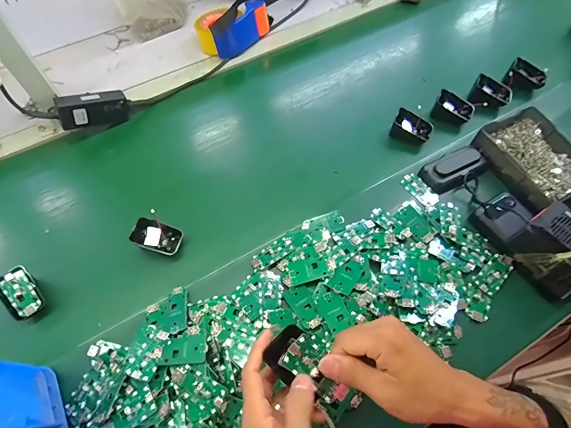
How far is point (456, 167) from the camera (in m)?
0.539
